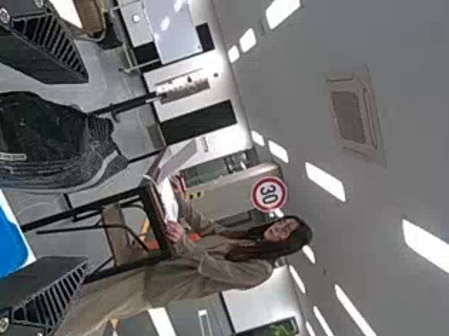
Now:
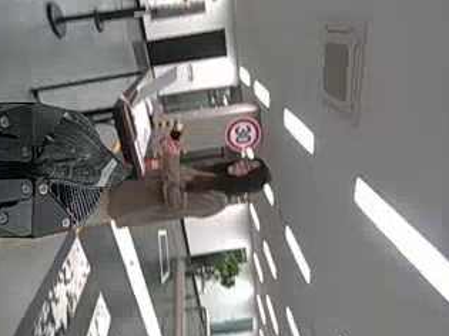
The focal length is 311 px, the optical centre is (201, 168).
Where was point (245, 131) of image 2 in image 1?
[271, 191]
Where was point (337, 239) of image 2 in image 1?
[398, 292]
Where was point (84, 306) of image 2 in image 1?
out of view
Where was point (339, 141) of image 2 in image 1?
[371, 184]
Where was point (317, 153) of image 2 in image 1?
[349, 199]
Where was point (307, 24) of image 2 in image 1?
[308, 80]
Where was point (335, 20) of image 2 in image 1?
[335, 71]
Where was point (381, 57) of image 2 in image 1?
[391, 95]
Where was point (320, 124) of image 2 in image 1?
[345, 171]
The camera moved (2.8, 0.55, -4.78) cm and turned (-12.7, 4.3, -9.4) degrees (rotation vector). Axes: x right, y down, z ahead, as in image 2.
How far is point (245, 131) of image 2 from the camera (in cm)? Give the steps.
Same point in image 1: (271, 191)
Lens distortion: small
Without the rotation = (271, 191) rotated by (12.7, -4.3, 9.4) degrees = (248, 131)
Disparity in x = 248 - 245 = 3 px, too small to triangulate
Estimated depth ≈ 439.6 cm
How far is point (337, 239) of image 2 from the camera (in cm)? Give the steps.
Same point in image 1: (398, 292)
Lens distortion: small
Without the rotation = (398, 292) rotated by (12.7, -4.3, 9.4) degrees = (340, 239)
Disparity in x = 340 - 337 = 3 px, too small to triangulate
Estimated depth ≈ 411.1 cm
